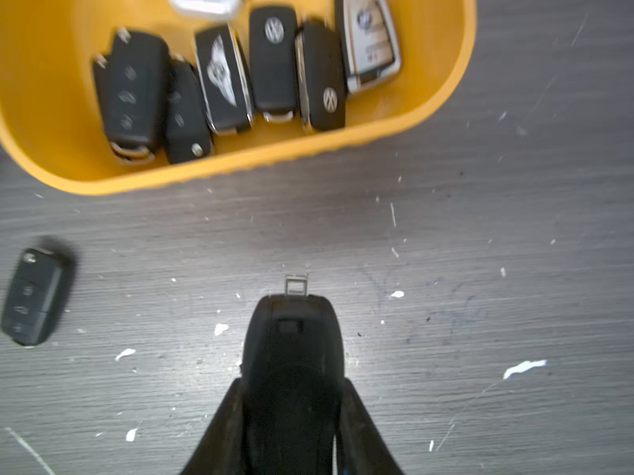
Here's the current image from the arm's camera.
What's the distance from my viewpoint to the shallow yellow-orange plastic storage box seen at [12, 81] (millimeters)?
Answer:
The camera is 130 mm from the shallow yellow-orange plastic storage box seen at [12, 81].
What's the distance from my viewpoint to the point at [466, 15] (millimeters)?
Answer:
The camera is 135 mm from the point at [466, 15].
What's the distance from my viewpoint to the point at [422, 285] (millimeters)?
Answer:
The camera is 206 mm from the point at [422, 285].
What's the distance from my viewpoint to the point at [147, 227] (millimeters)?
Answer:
The camera is 193 mm from the point at [147, 227].
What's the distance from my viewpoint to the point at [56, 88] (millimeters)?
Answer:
The camera is 152 mm from the point at [56, 88].
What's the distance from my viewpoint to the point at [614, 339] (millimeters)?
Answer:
The camera is 217 mm from the point at [614, 339].
